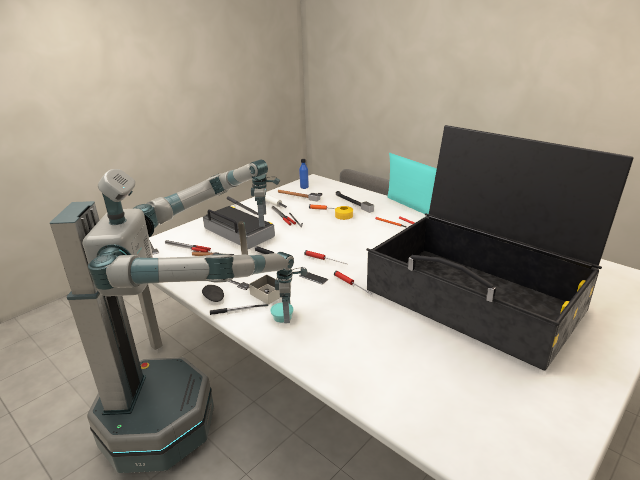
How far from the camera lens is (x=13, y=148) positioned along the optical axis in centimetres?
309.9

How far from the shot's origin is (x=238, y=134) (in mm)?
4411

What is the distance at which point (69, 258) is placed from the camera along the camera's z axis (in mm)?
1888

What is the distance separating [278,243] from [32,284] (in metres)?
1.996

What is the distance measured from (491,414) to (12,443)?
7.784 feet

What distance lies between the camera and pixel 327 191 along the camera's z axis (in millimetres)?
3477

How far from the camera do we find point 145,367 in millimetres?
2537

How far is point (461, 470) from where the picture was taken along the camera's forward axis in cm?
144.0

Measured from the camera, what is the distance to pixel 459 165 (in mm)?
2365

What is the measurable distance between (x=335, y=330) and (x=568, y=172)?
3.986ft

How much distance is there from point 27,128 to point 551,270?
3267mm

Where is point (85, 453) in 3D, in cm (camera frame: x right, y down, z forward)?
(-118.0, 107.5, 237.6)

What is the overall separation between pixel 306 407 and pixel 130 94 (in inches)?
102.88

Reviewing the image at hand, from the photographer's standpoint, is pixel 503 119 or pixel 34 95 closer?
pixel 34 95

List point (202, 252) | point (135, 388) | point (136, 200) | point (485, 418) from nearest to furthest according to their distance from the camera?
point (485, 418) < point (135, 388) < point (202, 252) < point (136, 200)

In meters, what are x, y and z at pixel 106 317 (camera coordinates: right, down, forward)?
(-0.928, 0.337, 2.051)

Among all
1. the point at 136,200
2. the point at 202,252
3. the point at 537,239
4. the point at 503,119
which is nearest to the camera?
the point at 537,239

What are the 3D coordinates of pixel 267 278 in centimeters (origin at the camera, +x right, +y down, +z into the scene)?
(-26.3, 19.3, 236.8)

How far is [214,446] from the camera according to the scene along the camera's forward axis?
239.2cm

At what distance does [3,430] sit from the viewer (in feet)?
8.260

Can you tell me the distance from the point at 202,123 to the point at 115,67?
2.791 feet

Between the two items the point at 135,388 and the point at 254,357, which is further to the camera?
the point at 254,357
